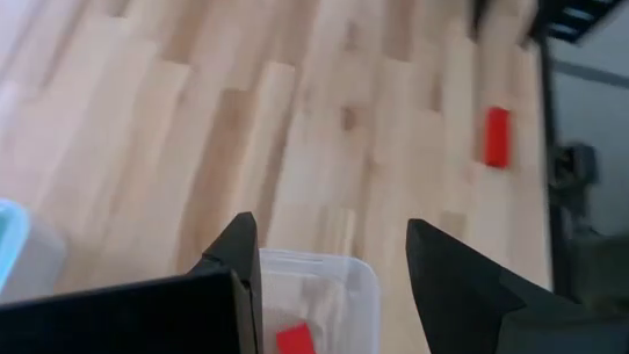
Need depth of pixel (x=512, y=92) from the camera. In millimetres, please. 481 millimetres
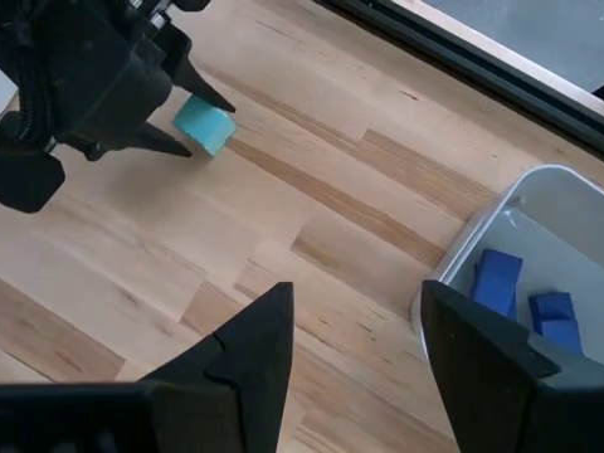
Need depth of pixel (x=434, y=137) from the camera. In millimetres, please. 321 millimetres
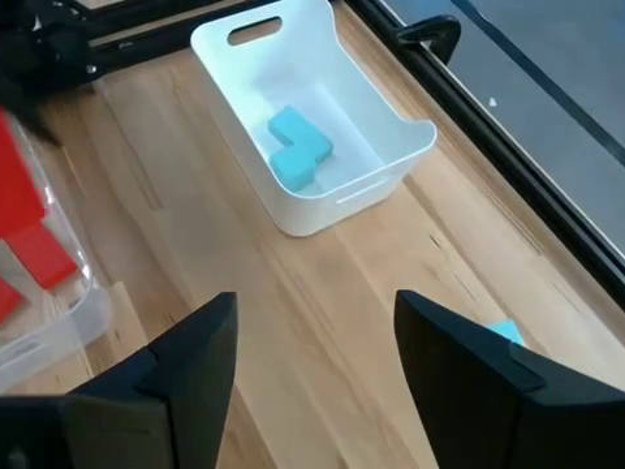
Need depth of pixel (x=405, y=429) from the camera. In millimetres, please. 317 millimetres
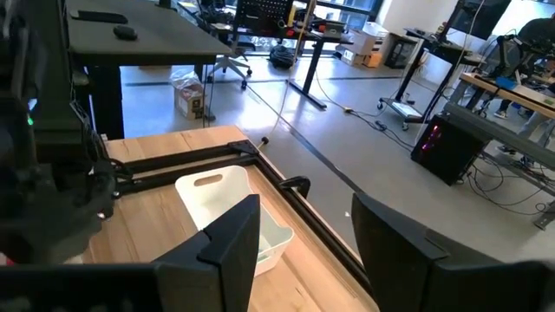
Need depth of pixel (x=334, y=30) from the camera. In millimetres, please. 3064 millimetres
